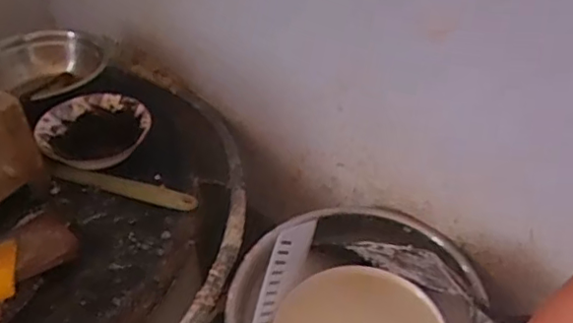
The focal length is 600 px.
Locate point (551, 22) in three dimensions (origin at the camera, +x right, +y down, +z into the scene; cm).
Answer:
(19.9, -10.4, 44.7)

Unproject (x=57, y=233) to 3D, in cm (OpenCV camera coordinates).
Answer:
(-26.2, 8.3, 68.4)

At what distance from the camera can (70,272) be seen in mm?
660

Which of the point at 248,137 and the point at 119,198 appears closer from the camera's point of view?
the point at 119,198

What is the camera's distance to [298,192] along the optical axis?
92.1 centimetres

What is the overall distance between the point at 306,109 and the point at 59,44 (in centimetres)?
43.7

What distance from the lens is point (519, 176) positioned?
24.24 inches

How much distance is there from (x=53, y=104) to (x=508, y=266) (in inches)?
24.80

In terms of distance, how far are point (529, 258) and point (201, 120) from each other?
51.5 cm

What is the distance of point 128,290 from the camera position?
660mm

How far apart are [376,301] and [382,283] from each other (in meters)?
0.026

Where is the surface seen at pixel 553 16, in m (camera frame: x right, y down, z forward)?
(0.198, -0.107, 0.441)

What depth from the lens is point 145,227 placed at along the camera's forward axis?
28.50 inches

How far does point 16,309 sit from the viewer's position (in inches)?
24.58

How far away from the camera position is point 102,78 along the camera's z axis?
0.878 m

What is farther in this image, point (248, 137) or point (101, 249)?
point (248, 137)

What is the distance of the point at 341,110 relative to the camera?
2.472 ft

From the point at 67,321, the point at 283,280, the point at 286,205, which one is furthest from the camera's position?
the point at 286,205

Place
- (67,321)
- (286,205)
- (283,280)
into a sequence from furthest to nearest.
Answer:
(286,205), (283,280), (67,321)

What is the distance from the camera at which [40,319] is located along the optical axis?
0.626 m

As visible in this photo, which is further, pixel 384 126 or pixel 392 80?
pixel 384 126

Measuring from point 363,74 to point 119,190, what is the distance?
0.340m

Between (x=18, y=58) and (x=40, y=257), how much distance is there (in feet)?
1.313
